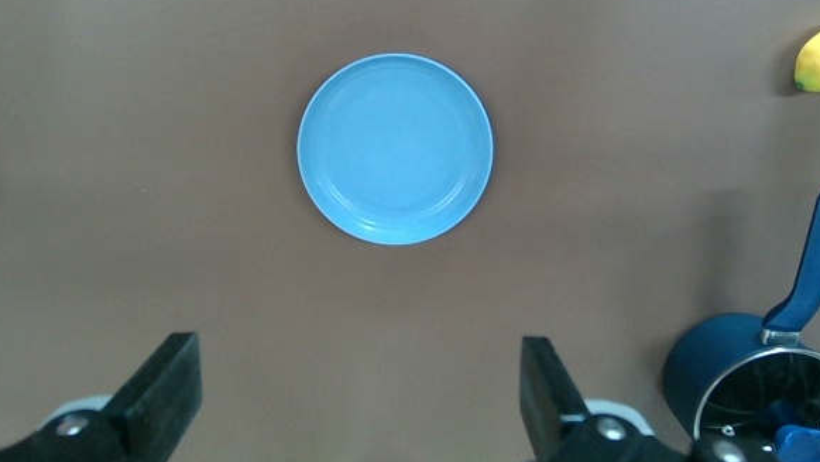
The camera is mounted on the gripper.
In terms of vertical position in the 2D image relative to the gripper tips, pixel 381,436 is further down.
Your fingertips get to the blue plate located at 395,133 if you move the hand 9 mm right, 30 mm up and 417 mm forward.
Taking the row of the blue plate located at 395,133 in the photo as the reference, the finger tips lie below it.
